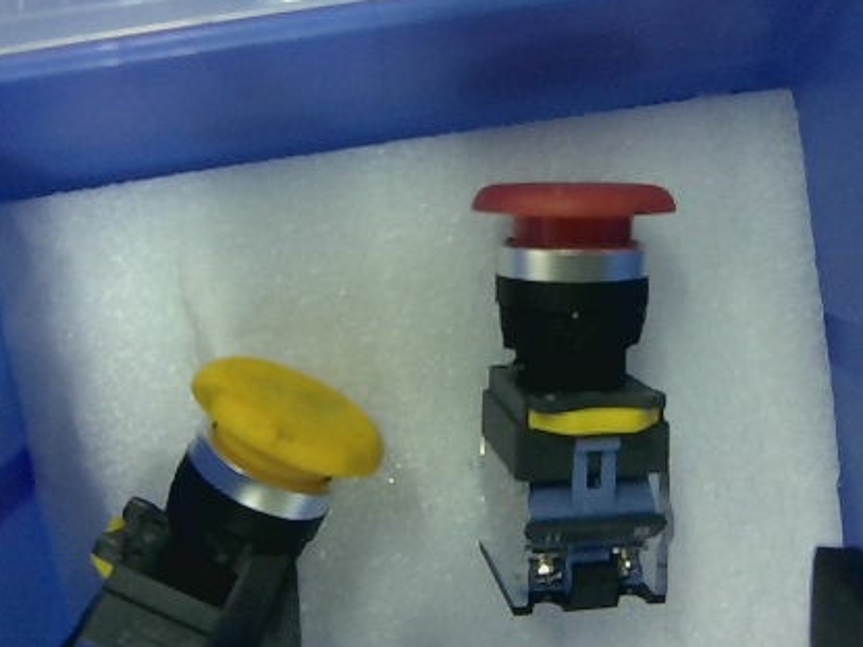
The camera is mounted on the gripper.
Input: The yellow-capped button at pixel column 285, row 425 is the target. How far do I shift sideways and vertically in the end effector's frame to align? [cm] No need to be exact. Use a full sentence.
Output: It's 5 centimeters to the left and 2 centimeters up in the gripper's frame.
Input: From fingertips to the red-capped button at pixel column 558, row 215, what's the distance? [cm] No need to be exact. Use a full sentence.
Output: The distance from the fingertips to the red-capped button at pixel column 558, row 215 is 6 centimeters.
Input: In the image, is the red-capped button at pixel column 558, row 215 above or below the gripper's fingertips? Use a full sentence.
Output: The red-capped button at pixel column 558, row 215 appears above the gripper's fingertips in the image.
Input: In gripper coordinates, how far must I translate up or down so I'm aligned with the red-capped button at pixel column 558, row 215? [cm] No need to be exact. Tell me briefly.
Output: It's 6 centimeters up in the gripper's frame.
